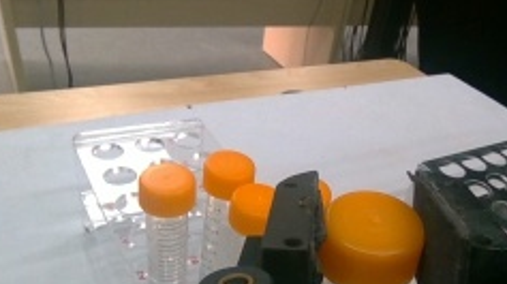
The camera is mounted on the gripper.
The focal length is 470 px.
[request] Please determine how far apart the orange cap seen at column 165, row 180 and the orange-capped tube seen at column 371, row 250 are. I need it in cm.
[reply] Roughly 10.3 centimetres in a straight line.
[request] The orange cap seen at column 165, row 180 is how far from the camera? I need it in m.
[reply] The depth is 0.171 metres.
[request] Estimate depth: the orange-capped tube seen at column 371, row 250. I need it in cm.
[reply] About 9.4 centimetres.
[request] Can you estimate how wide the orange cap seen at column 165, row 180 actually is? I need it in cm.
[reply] 2.0 centimetres or so.
